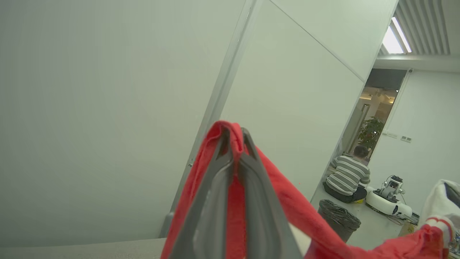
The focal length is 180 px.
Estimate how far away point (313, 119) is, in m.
1.081
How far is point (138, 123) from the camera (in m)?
0.597
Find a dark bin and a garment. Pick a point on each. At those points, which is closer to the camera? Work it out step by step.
Dark bin: pixel (342, 221), depth ≈ 125.0 cm
Garment: pixel (352, 173), depth ≈ 287.4 cm
Depths: 125.0 < 287.4
Closer: dark bin
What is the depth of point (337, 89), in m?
1.129
